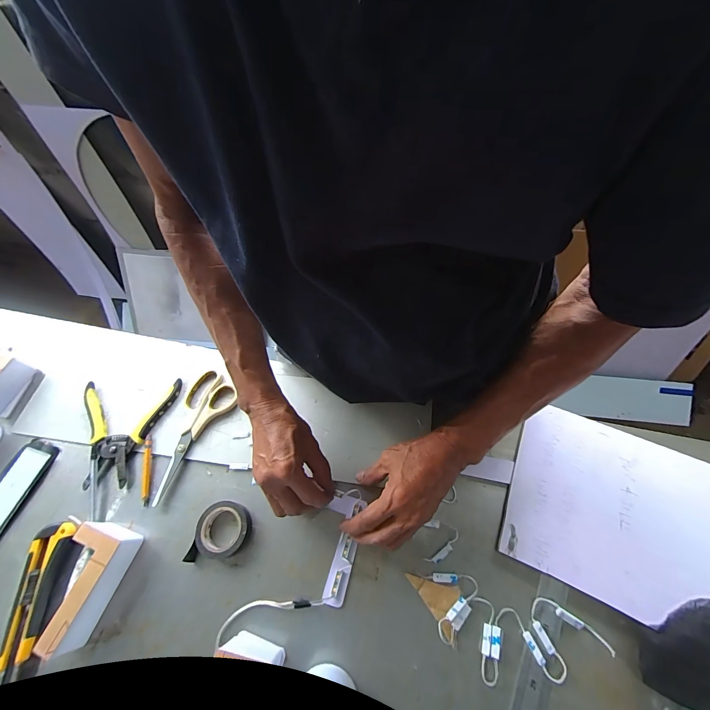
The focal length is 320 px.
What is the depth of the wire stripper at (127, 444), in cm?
45.9
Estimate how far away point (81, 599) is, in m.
0.337
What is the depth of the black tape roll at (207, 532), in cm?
39.1
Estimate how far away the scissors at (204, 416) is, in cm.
45.3
